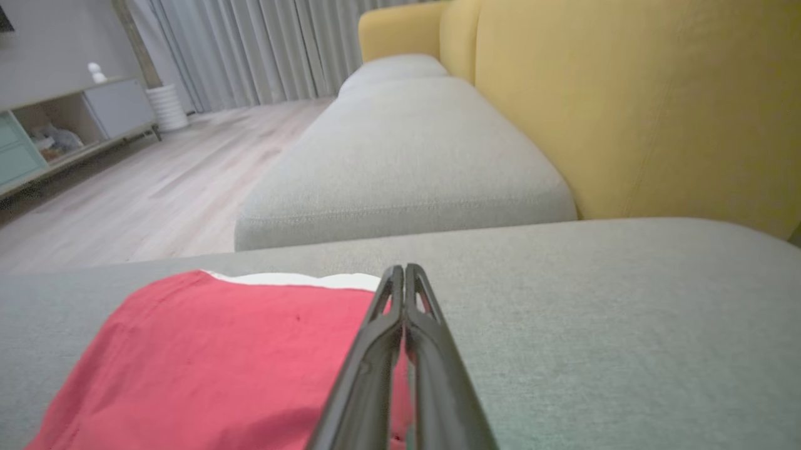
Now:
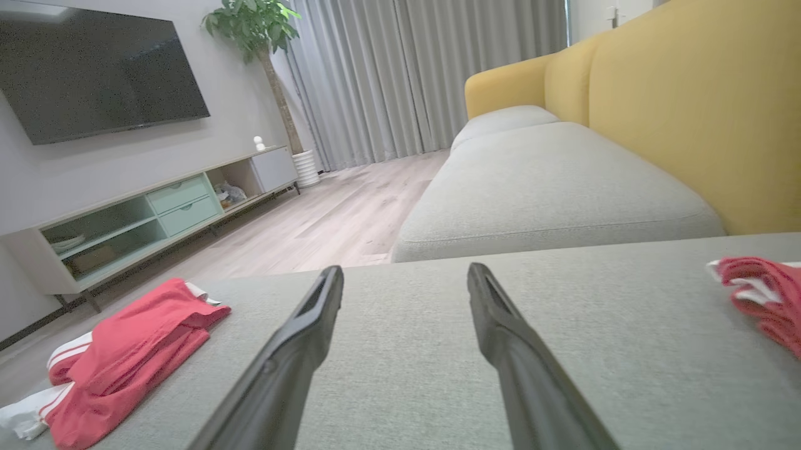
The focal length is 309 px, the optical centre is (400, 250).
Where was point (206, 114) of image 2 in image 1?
[8, 27]
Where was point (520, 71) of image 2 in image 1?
[416, 15]
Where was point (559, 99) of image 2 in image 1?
[451, 52]
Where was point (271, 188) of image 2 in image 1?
[119, 133]
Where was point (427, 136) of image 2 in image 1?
[320, 78]
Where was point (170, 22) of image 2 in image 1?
out of view
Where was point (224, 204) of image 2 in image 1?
[48, 154]
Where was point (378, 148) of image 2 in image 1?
[263, 87]
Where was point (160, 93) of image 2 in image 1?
out of view
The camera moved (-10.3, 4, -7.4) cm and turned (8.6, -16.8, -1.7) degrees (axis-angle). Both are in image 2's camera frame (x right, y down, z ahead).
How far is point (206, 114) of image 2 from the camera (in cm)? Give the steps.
In image 1: (8, 27)
Lens distortion: too large to triangulate
Depth by eye: about 243.6 cm
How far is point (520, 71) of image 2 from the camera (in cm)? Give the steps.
In image 1: (416, 15)
Lens distortion: small
Corrected for the turn = (416, 15) rotated by (-8.6, 16.8, 1.7) degrees = (511, 72)
Disparity in x = 511 - 520 = -9 px, too small to triangulate
Depth by eye: about 231.3 cm
